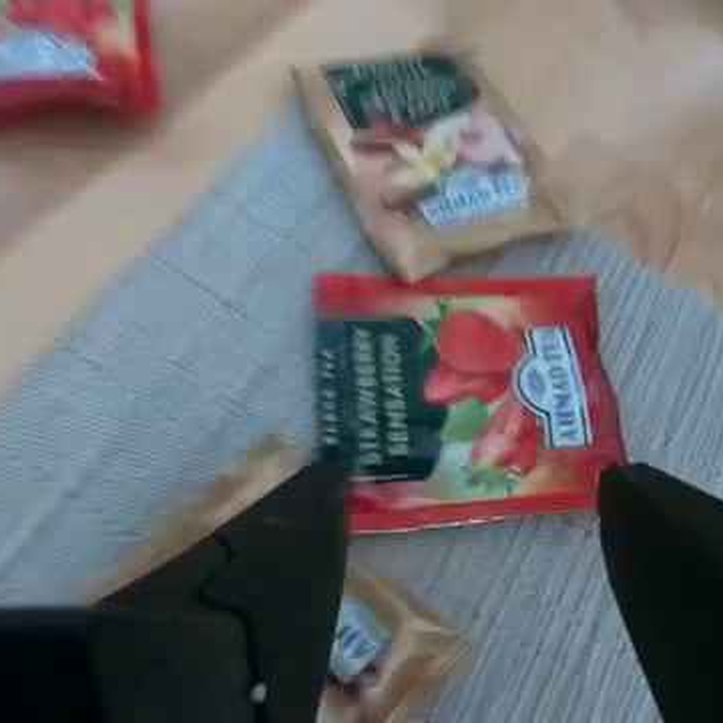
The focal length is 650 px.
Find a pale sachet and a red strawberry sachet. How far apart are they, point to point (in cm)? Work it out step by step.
Pale sachet: pixel (422, 129), depth ~ 19.1 cm
Red strawberry sachet: pixel (464, 398), depth ~ 15.7 cm
Gap in the image plane ~ 7.8 cm
Depth gap = 19.1 - 15.7 = 3.4 cm
Straight-line distance = sqrt(gap in the image plane**2 + depth gap**2) = sqrt(7.8**2 + 3.4**2) = 8.5 cm
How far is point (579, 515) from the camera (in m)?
0.159
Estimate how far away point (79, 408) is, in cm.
14.2
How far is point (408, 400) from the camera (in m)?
0.155
